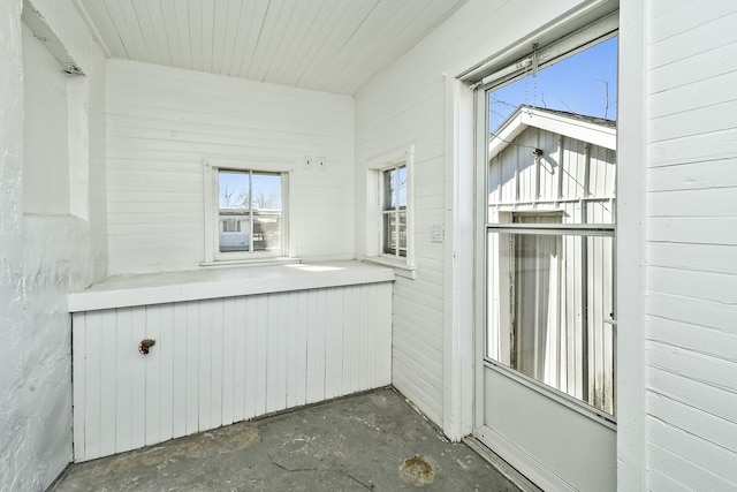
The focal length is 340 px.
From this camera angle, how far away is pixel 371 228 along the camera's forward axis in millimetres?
3420

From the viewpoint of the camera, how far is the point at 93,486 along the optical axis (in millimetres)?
1864

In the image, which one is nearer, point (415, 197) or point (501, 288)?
point (501, 288)

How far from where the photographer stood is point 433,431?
7.66 feet

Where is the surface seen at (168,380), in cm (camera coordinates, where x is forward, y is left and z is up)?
(226, 134, -90)

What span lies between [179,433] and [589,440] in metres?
2.46

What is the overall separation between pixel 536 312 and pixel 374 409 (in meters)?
1.46

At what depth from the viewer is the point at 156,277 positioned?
2.64m

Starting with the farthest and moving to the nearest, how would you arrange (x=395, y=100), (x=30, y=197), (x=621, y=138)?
1. (x=395, y=100)
2. (x=30, y=197)
3. (x=621, y=138)

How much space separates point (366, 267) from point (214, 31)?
210 cm

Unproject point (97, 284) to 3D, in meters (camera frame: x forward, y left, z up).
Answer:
(2.35, 1.89, -0.26)

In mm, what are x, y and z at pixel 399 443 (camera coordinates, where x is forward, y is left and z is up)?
(2227, -201, -1299)

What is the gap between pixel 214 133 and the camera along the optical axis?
306 cm

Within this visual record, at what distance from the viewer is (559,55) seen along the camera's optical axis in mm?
1695

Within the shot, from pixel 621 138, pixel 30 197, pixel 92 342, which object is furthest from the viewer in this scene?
pixel 92 342

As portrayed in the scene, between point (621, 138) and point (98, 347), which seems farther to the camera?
point (98, 347)

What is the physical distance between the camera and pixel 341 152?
358 centimetres

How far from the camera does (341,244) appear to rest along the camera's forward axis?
363cm

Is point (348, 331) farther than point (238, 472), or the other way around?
point (348, 331)

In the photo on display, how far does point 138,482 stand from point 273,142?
9.00 ft

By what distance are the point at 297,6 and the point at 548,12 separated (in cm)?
145

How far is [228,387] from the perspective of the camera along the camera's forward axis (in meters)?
2.43

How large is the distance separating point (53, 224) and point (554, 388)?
2808 millimetres
